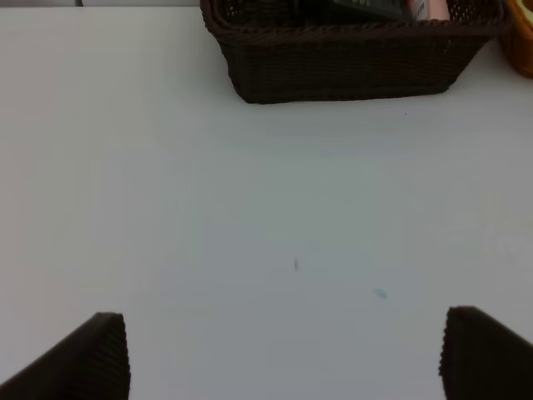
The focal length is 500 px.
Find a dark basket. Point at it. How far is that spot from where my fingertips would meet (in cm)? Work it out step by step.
Where the fingertips would meet: pixel (284, 326), depth ≈ 12.4 cm
Dark basket: pixel (350, 67), depth ≈ 50.1 cm
Ahead = object depth - fingertip depth = 50.1 - 12.4 = 37.7 cm
Right of the fingertips ≈ 7.5 cm
Down from the fingertips ≈ -16.5 cm
Distance = √(ahead² + right² + down²) = √(37.7² + 7.5² + (-16.5)²) = 41.8 cm
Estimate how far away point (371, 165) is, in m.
0.497
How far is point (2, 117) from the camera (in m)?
0.499
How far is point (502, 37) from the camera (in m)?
0.611
